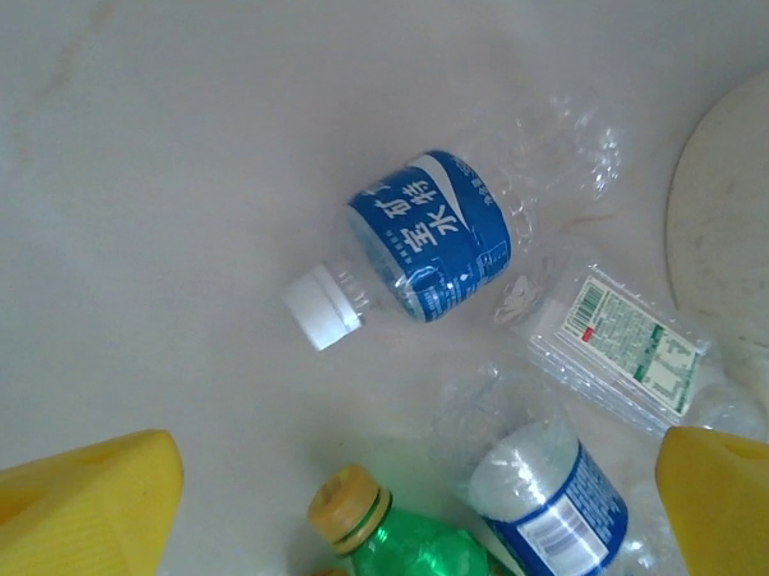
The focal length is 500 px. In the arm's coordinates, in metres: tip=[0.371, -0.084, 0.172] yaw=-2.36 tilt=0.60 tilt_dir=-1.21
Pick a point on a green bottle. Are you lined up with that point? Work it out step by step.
Green bottle: pixel (387, 540)
Spot straight below the gripper: (334, 371)
Gap right in the image ≈ 0.017 m
Gap up in the image ≈ -0.063 m
Image right, in the arm's axes = (cos(yaw), sin(yaw)) = (cos(-2.36), sin(-2.36)) = (-0.710, -0.704)
Image up, in the arm's axes = (-sin(yaw), cos(yaw)) = (0.704, -0.710)
Move = gap right · image right + gap up · image up = 0.017 · (-0.710, -0.704) + (-0.063) · (0.704, -0.710) = (-0.056, 0.033) m
Goal = tip + move = (0.371, -0.084) + (-0.056, 0.033) = (0.315, -0.051) m
Length of the move = √((-0.056)² + 0.033²) = 0.065 m
Lined up (within 0.02 m)? 0.065 ≥ 0.02, so no
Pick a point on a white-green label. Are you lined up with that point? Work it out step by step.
White-green label: pixel (606, 323)
Spot straight below the gripper: (334, 371)
Gap right in the image ≈ 0.104 m
Gap up in the image ≈ 0.021 m
Image right, in the arm's axes = (cos(yaw), sin(yaw)) = (cos(-2.36), sin(-2.36)) = (-0.710, -0.704)
Image up, in the arm's axes = (-sin(yaw), cos(yaw)) = (0.704, -0.710)
Move = gap right · image right + gap up · image up = 0.104 · (-0.710, -0.704) + 0.021 · (0.704, -0.710) = (-0.059, -0.088) m
Goal = tip + move = (0.371, -0.084) + (-0.059, -0.088) = (0.312, -0.172) m
Length of the move = √((-0.059)² + (-0.088)²) = 0.106 m
Lined up (within 0.02 m)? 0.106 ≥ 0.02, so no
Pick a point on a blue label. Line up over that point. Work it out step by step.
Blue label: pixel (432, 212)
Spot straight below the gripper: (334, 371)
Gap right in the image ≈ 0.030 m
Gap up in the image ≈ 0.064 m
Image right, in the arm's axes = (cos(yaw), sin(yaw)) = (cos(-2.36), sin(-2.36)) = (-0.710, -0.704)
Image up, in the arm's axes = (-sin(yaw), cos(yaw)) = (0.704, -0.710)
Move = gap right · image right + gap up · image up = 0.030 · (-0.710, -0.704) + 0.064 · (0.704, -0.710) = (0.024, -0.067) m
Goal = tip + move = (0.371, -0.084) + (0.024, -0.067) = (0.395, -0.151) m
Length of the move = √(0.024² + (-0.067)²) = 0.071 m
Lined up before the move (within 0.02 m)? 0.071 ≥ 0.02, so no
